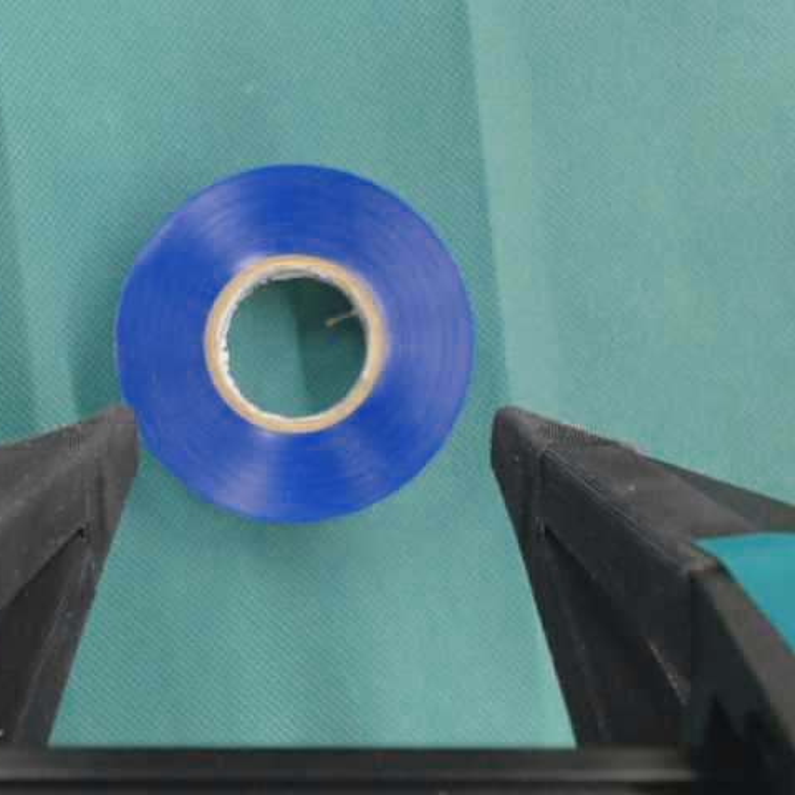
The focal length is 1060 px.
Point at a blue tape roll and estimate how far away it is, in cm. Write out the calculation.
Location: (302, 216)
Endpoints: (169, 469), (420, 218)
Apparent size = √((420 − 169)² + (469 − 218)²) = 355 px
Actual size ≈ 7.4 cm
Distance from the camera = focal length × actual size / apparent size = 1060 × 7.4 / 355 = 22.1 cm
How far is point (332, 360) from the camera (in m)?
0.24
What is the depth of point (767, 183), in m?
0.24
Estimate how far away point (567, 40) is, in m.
0.24
